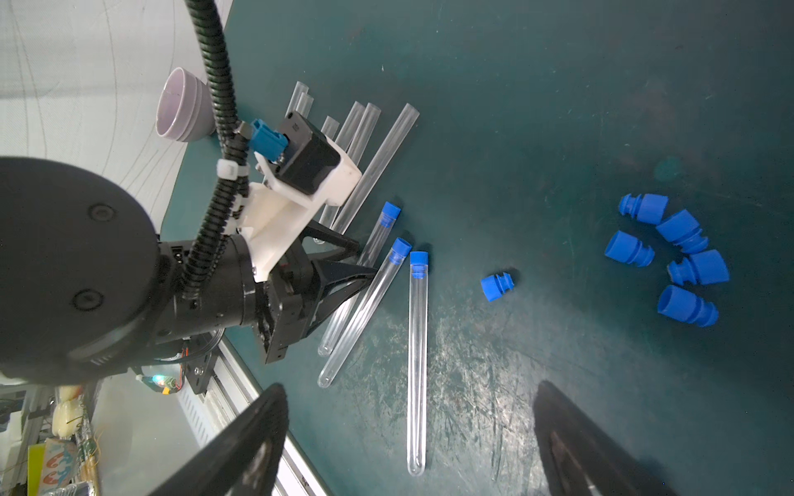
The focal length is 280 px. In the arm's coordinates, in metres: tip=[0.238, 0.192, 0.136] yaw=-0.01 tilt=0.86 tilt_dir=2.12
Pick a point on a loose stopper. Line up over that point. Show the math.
Loose stopper: at (497, 286)
Spot straight below the gripper: (500, 355)
Offset right in the image ≈ 0.004 m
Offset up in the image ≈ 0.045 m
Image right, in the arm's axes = (cos(yaw), sin(yaw)) = (cos(-0.01), sin(-0.01)) = (1.000, -0.010)
Image up, in the arm's axes = (-sin(yaw), cos(yaw)) = (0.010, 1.000)
Move = offset right × image right + offset up × image up = 0.004 × (1.000, -0.010) + 0.045 × (0.010, 1.000) = (0.004, 0.045) m
Goal = tip + move = (0.238, 0.192) + (0.004, 0.045) = (0.242, 0.237) m
Length of the move = √(0.004² + 0.045²) = 0.045 m
Already lined up (within 0.02 m)? 0.045 ≥ 0.02, so no
